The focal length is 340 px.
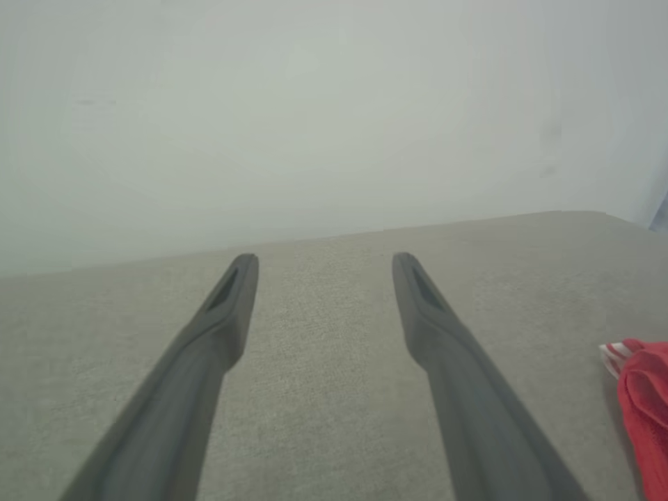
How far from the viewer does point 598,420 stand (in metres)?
0.227

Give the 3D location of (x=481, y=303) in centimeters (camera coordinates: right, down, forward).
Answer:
(14.2, 5.0, 33.1)

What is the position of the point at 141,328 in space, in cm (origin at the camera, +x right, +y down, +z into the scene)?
(-16.5, 6.6, 29.5)

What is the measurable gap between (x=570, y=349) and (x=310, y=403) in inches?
8.57

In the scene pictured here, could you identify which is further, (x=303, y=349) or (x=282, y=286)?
(x=282, y=286)

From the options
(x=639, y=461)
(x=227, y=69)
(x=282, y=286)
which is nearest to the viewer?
(x=639, y=461)

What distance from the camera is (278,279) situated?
36.2 centimetres

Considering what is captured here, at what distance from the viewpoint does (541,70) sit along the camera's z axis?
618mm

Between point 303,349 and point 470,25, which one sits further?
point 470,25

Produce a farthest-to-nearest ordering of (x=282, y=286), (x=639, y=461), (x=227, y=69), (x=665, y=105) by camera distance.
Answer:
(x=665, y=105)
(x=227, y=69)
(x=282, y=286)
(x=639, y=461)

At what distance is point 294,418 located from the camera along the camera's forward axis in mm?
224

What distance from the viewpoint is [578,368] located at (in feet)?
0.867

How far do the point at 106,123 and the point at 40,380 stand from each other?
1.178ft

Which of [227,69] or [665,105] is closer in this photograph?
[227,69]

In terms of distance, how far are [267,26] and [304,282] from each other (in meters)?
0.364

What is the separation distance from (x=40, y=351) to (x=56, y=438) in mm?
95

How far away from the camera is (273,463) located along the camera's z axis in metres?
0.199

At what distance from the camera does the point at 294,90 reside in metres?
0.510

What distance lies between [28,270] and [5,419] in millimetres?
407

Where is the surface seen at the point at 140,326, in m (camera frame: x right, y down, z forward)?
(-0.166, 0.065, 0.296)

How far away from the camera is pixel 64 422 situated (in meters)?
0.215

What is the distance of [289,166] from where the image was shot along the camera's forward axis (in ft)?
1.845

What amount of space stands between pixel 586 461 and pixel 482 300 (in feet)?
0.503
